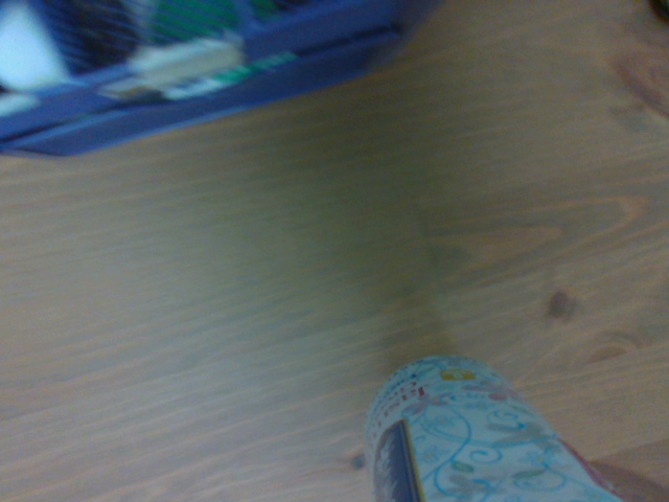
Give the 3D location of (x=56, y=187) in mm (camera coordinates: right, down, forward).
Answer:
(-104, -21, 238)

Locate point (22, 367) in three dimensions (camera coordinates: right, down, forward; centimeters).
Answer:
(-12.2, 4.8, 24.9)

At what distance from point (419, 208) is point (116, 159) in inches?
4.66

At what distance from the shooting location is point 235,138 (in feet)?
0.795

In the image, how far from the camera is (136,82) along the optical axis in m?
0.159

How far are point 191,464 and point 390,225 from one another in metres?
0.128

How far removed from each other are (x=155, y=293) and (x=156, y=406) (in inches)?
1.85

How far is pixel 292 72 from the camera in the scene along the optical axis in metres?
0.199

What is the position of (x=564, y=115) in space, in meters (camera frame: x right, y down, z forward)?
(0.092, -0.052, 0.256)

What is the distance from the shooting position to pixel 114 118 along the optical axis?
187 millimetres

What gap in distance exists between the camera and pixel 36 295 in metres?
0.244

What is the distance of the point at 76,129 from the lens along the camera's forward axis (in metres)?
0.183

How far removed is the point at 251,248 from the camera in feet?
0.822

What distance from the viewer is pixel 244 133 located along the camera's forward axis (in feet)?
0.795

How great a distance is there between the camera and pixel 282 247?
0.827 ft

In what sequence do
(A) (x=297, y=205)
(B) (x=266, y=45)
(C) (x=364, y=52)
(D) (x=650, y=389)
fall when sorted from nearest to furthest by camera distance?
(B) (x=266, y=45) < (C) (x=364, y=52) < (A) (x=297, y=205) < (D) (x=650, y=389)

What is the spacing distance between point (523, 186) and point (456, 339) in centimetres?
6.9

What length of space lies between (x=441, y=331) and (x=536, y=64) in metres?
0.114

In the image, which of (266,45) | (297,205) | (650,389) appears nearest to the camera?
(266,45)

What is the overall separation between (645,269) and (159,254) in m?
0.202

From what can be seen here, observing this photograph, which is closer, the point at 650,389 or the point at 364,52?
the point at 364,52

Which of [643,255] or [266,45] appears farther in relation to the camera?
[643,255]
